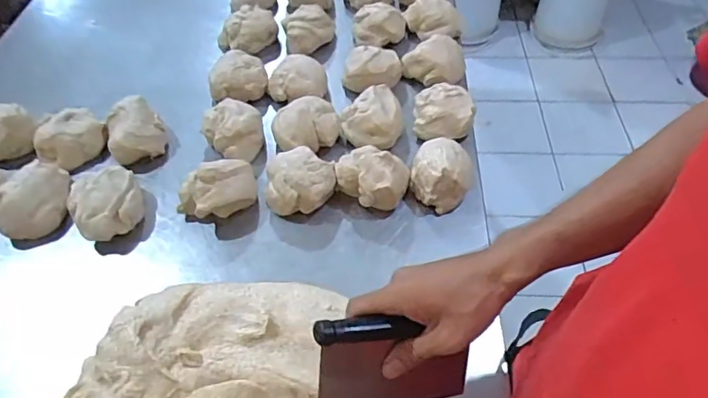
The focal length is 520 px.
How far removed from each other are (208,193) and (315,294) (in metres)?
0.203

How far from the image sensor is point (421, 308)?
437 mm

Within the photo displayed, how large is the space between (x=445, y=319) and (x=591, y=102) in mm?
1793

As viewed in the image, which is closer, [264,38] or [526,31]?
[264,38]

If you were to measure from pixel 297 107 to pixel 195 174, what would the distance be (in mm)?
184

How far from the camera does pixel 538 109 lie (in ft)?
6.333

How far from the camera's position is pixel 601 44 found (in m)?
2.090

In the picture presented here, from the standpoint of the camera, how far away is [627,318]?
0.889 feet

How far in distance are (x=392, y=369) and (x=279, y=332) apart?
145mm

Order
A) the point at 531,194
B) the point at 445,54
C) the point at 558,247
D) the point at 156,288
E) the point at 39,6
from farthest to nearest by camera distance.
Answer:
the point at 531,194
the point at 39,6
the point at 445,54
the point at 156,288
the point at 558,247

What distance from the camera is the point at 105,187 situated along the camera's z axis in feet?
2.204

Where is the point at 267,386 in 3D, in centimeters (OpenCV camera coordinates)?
(-8.5, 18.4, 51.0)

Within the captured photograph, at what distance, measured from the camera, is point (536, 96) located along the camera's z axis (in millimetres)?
1978

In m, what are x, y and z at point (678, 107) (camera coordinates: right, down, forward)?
(1.190, -0.335, 1.906)

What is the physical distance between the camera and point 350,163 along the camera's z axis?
70.6cm

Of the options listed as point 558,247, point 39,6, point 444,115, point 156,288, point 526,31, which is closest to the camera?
point 558,247

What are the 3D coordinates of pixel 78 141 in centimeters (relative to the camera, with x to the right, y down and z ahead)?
(-39.7, -8.3, 74.9)

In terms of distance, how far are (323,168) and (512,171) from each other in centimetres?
121.7

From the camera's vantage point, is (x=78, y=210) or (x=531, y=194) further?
(x=531, y=194)

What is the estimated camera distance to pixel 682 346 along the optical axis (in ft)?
0.747

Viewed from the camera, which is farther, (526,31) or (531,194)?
(526,31)

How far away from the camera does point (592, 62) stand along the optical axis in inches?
80.66

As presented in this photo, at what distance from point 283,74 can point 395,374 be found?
530 millimetres
